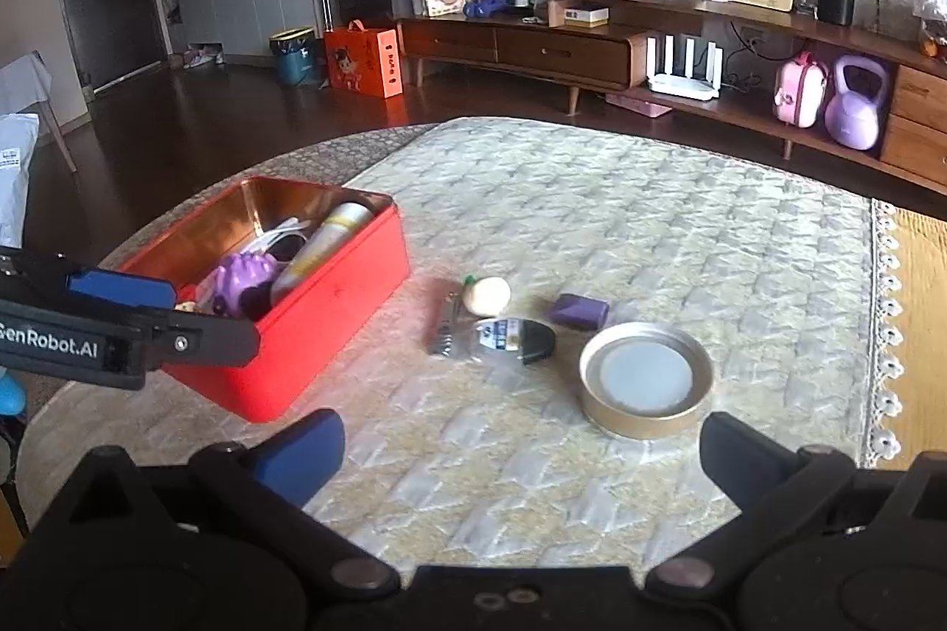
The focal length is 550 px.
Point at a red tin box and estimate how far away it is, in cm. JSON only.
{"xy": [330, 301], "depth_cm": 34.3}
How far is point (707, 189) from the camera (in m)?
0.510
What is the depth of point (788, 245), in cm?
43.1
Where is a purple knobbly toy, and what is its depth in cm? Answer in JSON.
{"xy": [242, 279], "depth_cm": 35.0}
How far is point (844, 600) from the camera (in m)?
0.046
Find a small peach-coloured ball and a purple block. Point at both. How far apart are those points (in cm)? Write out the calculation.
Small peach-coloured ball: pixel (486, 295), depth ≈ 36.7 cm
Purple block: pixel (579, 309), depth ≈ 36.0 cm
Gap in the image plane ≈ 6.2 cm
Depth gap = 36.7 − 36.0 = 0.7 cm
Straight-line distance = √(gap in the image plane² + depth gap²) = √(6.2² + 0.7²) = 6.2 cm
